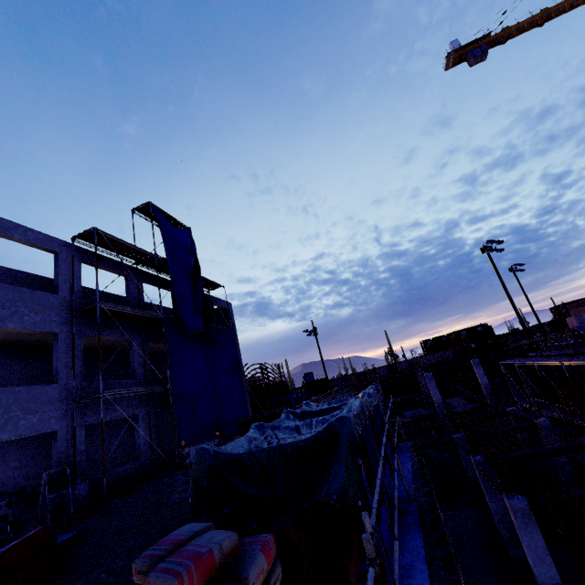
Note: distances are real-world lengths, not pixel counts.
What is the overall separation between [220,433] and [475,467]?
46.8 ft

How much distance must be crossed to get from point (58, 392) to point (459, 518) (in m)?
22.1

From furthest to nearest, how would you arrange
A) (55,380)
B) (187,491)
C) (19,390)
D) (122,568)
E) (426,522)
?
(55,380) > (19,390) > (187,491) > (122,568) > (426,522)

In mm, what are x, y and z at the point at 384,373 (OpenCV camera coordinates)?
(17646, 15539, 56188)

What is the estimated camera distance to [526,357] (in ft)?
90.3

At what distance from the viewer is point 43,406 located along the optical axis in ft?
37.5

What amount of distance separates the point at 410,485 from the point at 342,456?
351cm

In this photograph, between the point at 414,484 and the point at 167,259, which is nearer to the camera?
the point at 414,484

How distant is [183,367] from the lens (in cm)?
1705

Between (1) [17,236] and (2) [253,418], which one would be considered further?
(1) [17,236]

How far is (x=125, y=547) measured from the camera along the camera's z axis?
6277mm

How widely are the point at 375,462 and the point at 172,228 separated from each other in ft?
63.6

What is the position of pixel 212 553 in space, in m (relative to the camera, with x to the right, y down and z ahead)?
(-0.61, 1.99, 2.23)

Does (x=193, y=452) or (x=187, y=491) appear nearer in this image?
(x=187, y=491)

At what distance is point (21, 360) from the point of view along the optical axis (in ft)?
48.1

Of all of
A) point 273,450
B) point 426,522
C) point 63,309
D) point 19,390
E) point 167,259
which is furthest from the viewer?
point 167,259

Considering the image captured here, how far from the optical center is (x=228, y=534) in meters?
2.43

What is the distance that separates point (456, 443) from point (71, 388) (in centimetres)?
2251

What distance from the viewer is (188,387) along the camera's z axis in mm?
16969

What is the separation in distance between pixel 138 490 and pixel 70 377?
18.4 feet

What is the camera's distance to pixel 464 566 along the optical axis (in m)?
14.3

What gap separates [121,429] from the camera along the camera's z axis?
60.6ft

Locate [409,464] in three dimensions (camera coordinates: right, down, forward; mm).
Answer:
(2797, 4103, 6965)
